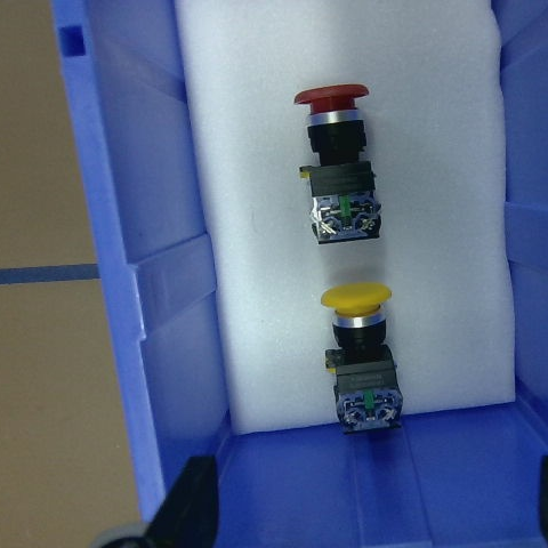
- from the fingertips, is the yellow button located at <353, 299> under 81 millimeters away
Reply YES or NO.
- NO
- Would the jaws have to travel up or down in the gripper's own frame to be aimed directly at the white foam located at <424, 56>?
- up
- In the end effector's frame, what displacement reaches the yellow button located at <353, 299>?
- left 8 millimeters, up 32 millimeters, forward 119 millimeters
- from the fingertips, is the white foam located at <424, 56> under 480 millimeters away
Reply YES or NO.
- YES
